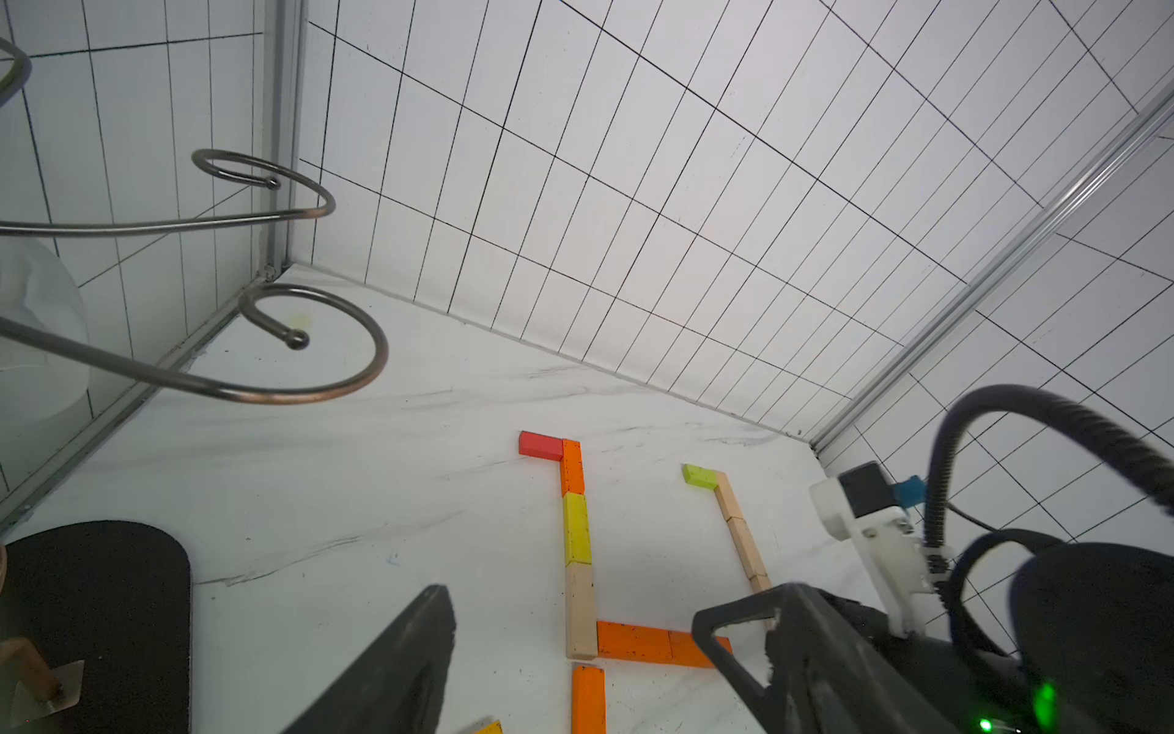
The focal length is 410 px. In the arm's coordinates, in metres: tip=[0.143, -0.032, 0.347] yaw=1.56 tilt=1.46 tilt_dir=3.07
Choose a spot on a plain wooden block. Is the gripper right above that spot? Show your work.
Plain wooden block: pixel (581, 577)
Going straight down, the gripper lands: below the picture
Offset right in the picture ≈ 0.140 m
Offset up in the picture ≈ 0.209 m
Picture right, in the arm's axes = (cos(yaw), sin(yaw)) = (cos(1.56), sin(1.56)) = (0.011, 1.000)
Picture up, in the arm's axes = (-sin(yaw), cos(yaw)) = (-1.000, 0.011)
Move = offset right × picture right + offset up × picture up = 0.140 × (0.011, 1.000) + 0.209 × (-1.000, 0.011) = (-0.207, 0.142) m
New position = tip + move = (0.143, -0.032) + (-0.207, 0.142) = (-0.064, 0.110) m
Distance to move = √((-0.207)² + 0.142²) = 0.251 m
Lined up (within 0.02 m)? 0.251 ≥ 0.02, so no
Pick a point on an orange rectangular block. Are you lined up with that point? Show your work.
Orange rectangular block: pixel (633, 643)
Going straight down, the gripper lands: below the picture
Offset right in the picture ≈ 0.206 m
Offset up in the picture ≈ 0.159 m
Picture right, in the arm's axes = (cos(yaw), sin(yaw)) = (cos(1.56), sin(1.56)) = (0.011, 1.000)
Picture up, in the arm's axes = (-sin(yaw), cos(yaw)) = (-1.000, 0.011)
Move = offset right × picture right + offset up × picture up = 0.206 × (0.011, 1.000) + 0.159 × (-1.000, 0.011) = (-0.157, 0.208) m
New position = tip + move = (0.143, -0.032) + (-0.157, 0.208) = (-0.014, 0.176) m
Distance to move = √((-0.157)² + 0.208²) = 0.261 m
Lined up (within 0.02 m)? 0.261 ≥ 0.02, so no
